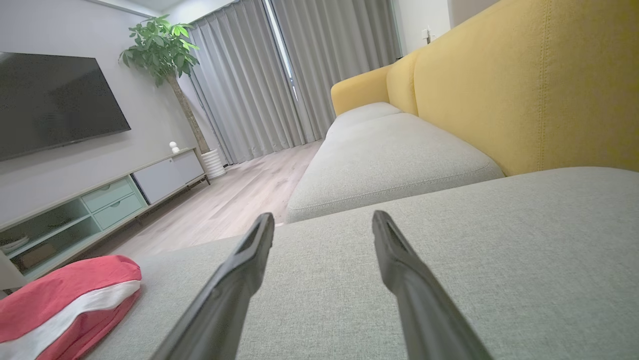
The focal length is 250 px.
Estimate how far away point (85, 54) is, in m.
2.236
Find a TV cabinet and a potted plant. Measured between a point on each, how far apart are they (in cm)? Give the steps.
TV cabinet: pixel (100, 200), depth ≈ 184.9 cm
Potted plant: pixel (164, 50), depth ≈ 272.2 cm
Offset across the image ≈ 170.1 cm
Depth offset = 272.2 − 184.9 = 87.3 cm
Total distance = √(offset across the image² + depth offset²) = √(170.1² + 87.3²) = 191.2 cm
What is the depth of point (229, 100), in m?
3.702
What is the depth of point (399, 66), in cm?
175.4
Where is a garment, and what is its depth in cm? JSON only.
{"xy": [65, 300], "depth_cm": 31.5}
